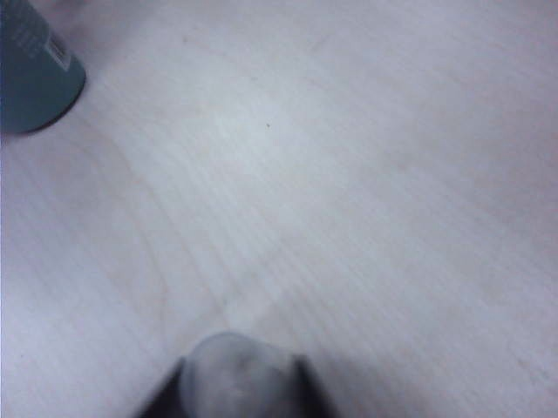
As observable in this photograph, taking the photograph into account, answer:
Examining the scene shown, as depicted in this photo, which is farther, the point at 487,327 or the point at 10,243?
the point at 10,243

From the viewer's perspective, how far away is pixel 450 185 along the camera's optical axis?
122 millimetres

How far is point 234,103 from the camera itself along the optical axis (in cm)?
15.8

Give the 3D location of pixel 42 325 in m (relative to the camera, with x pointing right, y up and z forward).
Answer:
(-0.081, -0.040, 0.134)

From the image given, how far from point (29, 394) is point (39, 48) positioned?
12.9 centimetres

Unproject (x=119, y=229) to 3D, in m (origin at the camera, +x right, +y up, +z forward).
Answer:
(-0.060, -0.008, 0.144)

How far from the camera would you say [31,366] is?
5.05 inches

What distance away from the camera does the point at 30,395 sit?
0.406 feet

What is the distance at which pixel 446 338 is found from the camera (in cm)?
10.4

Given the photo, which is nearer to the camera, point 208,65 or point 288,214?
point 288,214

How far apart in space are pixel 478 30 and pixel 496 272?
3.59 inches

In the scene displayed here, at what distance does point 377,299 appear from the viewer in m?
0.113

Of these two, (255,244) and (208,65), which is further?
(208,65)

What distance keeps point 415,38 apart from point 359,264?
9.1 cm

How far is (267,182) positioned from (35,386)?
0.323ft

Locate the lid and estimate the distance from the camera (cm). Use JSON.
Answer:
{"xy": [233, 377], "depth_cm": 10.6}

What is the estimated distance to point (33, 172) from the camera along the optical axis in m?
0.167

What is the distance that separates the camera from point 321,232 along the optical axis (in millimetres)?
125
